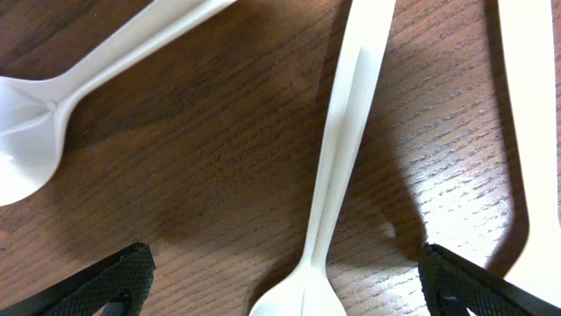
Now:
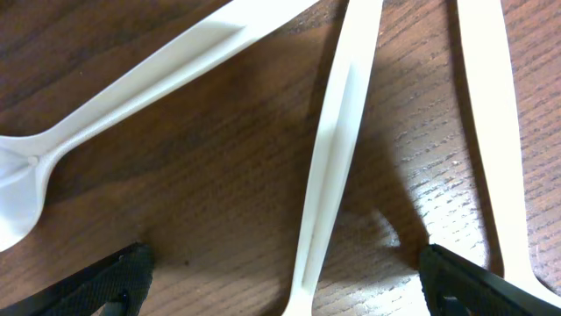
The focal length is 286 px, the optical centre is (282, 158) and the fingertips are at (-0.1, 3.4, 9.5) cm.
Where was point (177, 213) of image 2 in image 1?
[192, 161]
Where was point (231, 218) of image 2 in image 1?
[245, 168]
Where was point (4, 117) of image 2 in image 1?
[23, 61]
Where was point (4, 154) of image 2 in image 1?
[24, 98]
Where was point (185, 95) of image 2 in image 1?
[201, 36]
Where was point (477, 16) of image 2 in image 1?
out of view
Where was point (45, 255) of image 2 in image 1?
[65, 203]
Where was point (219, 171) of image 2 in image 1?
[233, 119]
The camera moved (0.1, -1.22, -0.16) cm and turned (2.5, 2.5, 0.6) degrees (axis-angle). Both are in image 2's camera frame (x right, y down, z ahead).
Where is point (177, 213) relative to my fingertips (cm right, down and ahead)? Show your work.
Match in image 1: (192, 161)
Lens distortion: small
Corrected for the turn = (192, 161) rotated by (-2.5, -2.5, -0.6) degrees = (178, 175)
Disparity in y = 175 - 213 = -38 px
Pixels from centre = 175 - 158 = 17 px
Depth = (focal length × move down - pixels from centre × move ahead) / disparity = (286 × (-1.22) - 17 × (-0.16)) / (-38) = (-348.92 - (-2.72)) / (-38) = -346.2 / (-38) = 9.1 cm
Right of the camera = (x - centre x) × depth / focal length = (177 - 282) × 9.1 / 286 = -3.3 cm
Down from the camera = (y - centre y) × depth / focal length = (213 - 158) × 9.1 / 286 = 1.8 cm
From the fingertips = (right, down, depth) - fingertips = (-3.3, 1.8, 9.1) - (-0.1, 3.4, 9.5) = (-3.2, -1.6, -0.4) cm
Between the fingers? maybe
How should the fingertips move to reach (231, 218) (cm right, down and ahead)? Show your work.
Match in image 1: (245, 168)
Lens distortion: small
Corrected for the turn = (245, 168) rotated by (-2.5, -2.5, -0.6) degrees = (232, 181)
Disparity in y = 181 - 218 = -37 px
Pixels from centre = 181 - 158 = 23 px
Depth = (focal length × move down - pixels from centre × move ahead) / disparity = (286 × (-1.22) - 23 × (-0.16)) / (-37) = (-348.92 - (-3.68)) / (-37) = -345.24 / (-37) = 9.3 cm
Right of the camera = (x - centre x) × depth / focal length = (231 - 282) × 9.3 / 286 = -1.7 cm
Down from the camera = (y - centre y) × depth / focal length = (218 - 158) × 9.3 / 286 = 2.0 cm
From the fingertips = (right, down, depth) - fingertips = (-1.7, 2.0, 9.3) - (-0.1, 3.4, 9.5) = (-1.6, -1.4, -0.2) cm
Between the fingers? maybe
